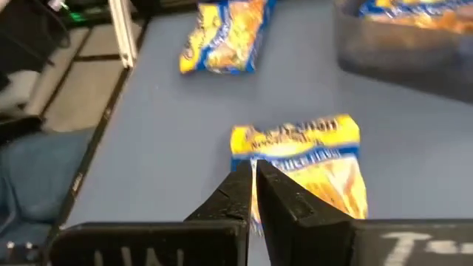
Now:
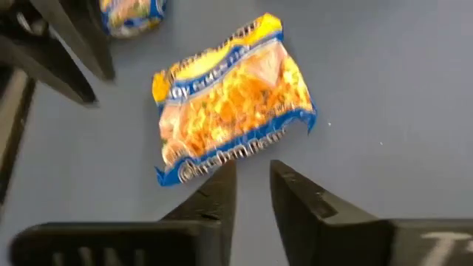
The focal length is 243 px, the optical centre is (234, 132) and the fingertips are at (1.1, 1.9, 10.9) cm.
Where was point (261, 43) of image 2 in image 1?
[340, 153]
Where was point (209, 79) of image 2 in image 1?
[288, 164]
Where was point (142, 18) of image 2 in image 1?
[237, 70]
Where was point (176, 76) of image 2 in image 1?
[259, 147]
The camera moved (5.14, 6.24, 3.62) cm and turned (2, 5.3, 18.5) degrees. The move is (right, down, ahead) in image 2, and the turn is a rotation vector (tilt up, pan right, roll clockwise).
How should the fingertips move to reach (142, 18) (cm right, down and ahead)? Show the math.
Same point in image 1: (237, 70)
Lens distortion: small
With the camera's turn undone = (237, 70) rotated by (-2, -5.3, -18.5) degrees = (196, 84)
Disparity in y = 84 - 18 = 66 px
Pixels from centre = 84 - 132 = -48 px
Depth = (focal length * move down - pixels from centre * move ahead) / disparity = (243 * 6.24 - (-48) * 3.62) / 66 = (1516.32 - (-173.76)) / 66 = 1690.08 / 66 = 25.6 cm
Right of the camera ≈ -9.8 cm
Down from the camera ≈ -12.2 cm
Offset = (right, down, depth) - fingertips = (-9.8, -12.2, 25.6) - (1.1, 1.9, 10.9) = (-10.9, -14.1, 14.7) cm
Between the fingers? no
